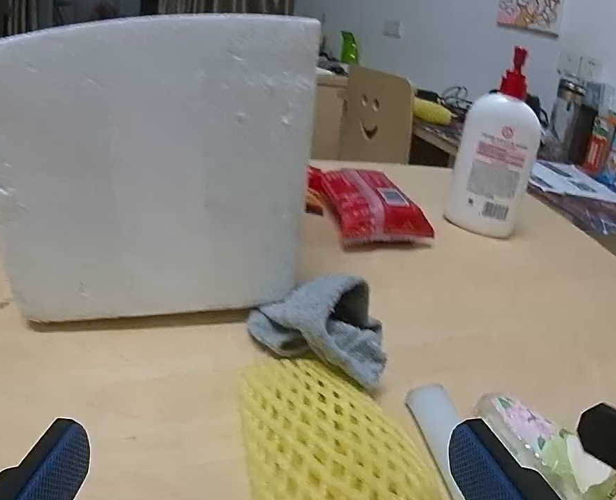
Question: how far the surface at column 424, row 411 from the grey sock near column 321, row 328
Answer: Roughly 7.0 cm.

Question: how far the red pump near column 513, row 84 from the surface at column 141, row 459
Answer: Roughly 42.1 cm.

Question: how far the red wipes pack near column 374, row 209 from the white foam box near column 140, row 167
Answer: Roughly 21.0 cm.

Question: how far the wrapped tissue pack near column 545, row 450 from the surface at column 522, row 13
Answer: Roughly 152.7 cm.

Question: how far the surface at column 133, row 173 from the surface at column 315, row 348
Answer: Roughly 11.9 cm.

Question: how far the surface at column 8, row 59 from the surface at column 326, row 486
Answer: Roughly 22.1 cm.

